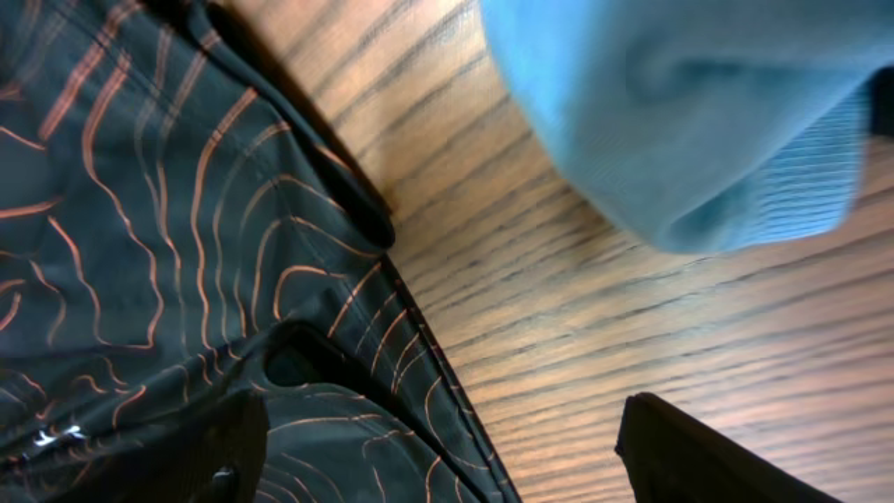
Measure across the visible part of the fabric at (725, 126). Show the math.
Real size ≈ 6.3 cm
Edge pixels: (532, 126), (866, 126)
Apparent size = 866 − 532 = 334 px
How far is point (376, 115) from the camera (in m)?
0.112
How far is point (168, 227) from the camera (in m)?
0.146
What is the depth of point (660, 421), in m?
0.078
